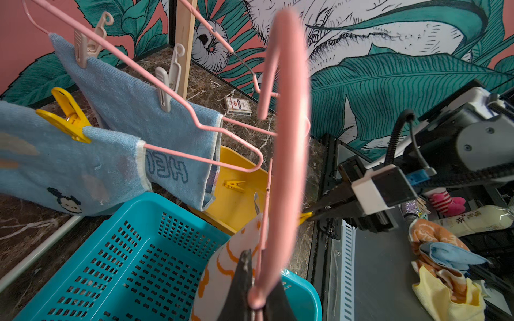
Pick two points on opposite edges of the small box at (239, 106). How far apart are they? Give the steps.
Actual span: about 8.3 cm
Edge pixels: (226, 105), (249, 107)
Span in the image = sqrt((249 - 226)^2 + (107 - 105)^2) = 23 px
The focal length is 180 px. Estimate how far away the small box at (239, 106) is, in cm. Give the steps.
Distance = focal length * actual span / span in the image = 180 * 8.3 / 23 = 65.0 cm
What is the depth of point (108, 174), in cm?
21.0
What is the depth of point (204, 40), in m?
0.71
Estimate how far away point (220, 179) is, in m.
0.46
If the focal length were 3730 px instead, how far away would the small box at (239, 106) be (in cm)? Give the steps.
Distance = focal length * actual span / span in the image = 3730 * 8.3 / 23 = 1346.0 cm
